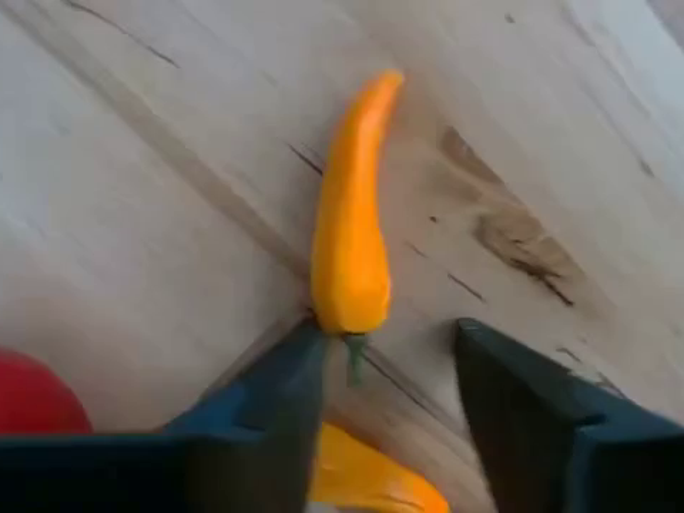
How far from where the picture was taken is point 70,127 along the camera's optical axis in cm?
10.2

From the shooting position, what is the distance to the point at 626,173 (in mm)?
98

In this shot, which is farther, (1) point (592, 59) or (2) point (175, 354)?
(2) point (175, 354)

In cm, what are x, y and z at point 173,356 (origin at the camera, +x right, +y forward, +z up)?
(-4.1, 11.3, -2.4)

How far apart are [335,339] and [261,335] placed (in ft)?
0.058

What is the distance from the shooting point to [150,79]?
9.8cm

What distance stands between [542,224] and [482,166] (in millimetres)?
19

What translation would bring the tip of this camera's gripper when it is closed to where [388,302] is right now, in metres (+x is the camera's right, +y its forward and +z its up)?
(-0.002, -0.002, 0.008)

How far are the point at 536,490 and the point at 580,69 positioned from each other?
80 millimetres

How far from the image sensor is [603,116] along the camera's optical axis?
0.313 feet

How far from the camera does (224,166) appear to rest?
10.2 centimetres

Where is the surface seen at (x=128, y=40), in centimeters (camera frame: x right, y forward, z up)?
(-4.4, 9.7, 4.5)

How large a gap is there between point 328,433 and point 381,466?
0.049 ft

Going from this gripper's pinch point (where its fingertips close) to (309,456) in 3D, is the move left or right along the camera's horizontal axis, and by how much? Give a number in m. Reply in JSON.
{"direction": "left", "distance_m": 0.019}

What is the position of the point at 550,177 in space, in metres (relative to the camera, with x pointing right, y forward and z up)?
(0.045, 0.099, 0.017)

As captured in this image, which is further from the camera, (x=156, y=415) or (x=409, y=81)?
(x=156, y=415)

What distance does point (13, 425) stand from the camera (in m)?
0.083

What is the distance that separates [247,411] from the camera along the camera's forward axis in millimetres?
64

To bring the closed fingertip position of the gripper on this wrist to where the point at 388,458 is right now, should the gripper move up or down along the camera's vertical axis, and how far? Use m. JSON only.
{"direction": "down", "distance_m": 0.032}

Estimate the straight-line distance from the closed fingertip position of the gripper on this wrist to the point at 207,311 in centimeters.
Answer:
4.5

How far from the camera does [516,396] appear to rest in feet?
0.240

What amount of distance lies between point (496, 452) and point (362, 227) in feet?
0.158

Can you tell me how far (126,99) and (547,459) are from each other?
10.4 cm

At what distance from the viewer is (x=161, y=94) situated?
3.90 inches

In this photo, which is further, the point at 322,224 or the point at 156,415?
the point at 156,415
